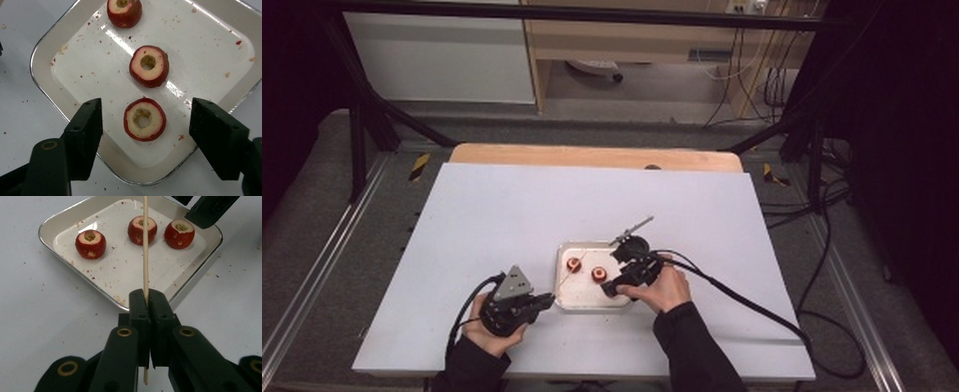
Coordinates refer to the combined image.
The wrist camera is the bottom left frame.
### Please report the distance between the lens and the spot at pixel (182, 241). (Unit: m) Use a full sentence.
The estimated depth of the spot at pixel (182, 241) from the camera is 0.183 m.

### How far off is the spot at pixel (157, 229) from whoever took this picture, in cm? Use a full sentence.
From where the picture was taken, the spot at pixel (157, 229) is about 18.9 cm away.

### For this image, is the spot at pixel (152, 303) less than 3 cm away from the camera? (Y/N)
N.

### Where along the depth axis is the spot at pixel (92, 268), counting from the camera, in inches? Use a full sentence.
The spot at pixel (92, 268) sits 6.7 in from the camera.

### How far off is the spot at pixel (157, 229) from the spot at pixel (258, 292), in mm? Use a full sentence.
The straight-line distance between the spot at pixel (258, 292) and the spot at pixel (157, 229) is 118 mm.

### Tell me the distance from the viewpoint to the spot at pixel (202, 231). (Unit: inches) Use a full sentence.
The camera sees the spot at pixel (202, 231) at a depth of 8.1 in.

